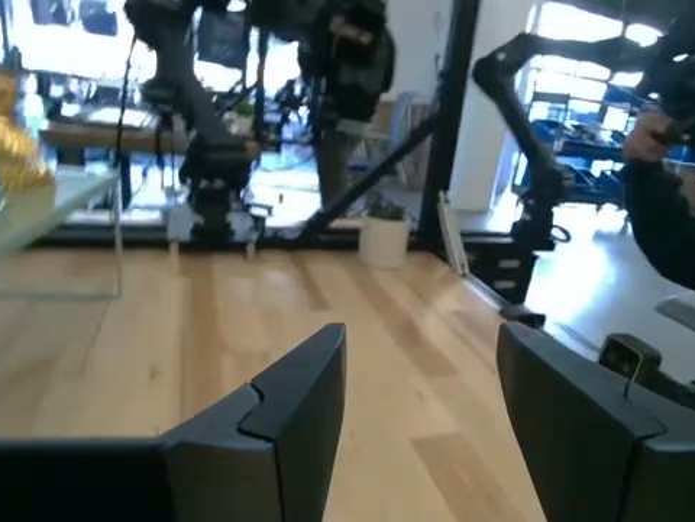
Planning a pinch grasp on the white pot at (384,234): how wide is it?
7.9 centimeters

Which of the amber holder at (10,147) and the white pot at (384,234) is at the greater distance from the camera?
the white pot

